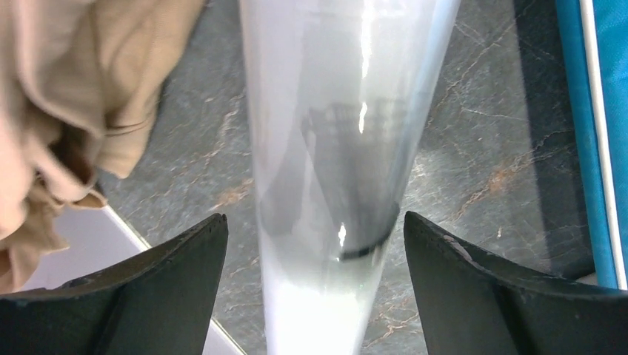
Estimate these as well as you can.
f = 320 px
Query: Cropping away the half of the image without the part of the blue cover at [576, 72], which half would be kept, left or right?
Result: right
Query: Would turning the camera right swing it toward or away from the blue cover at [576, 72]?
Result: toward
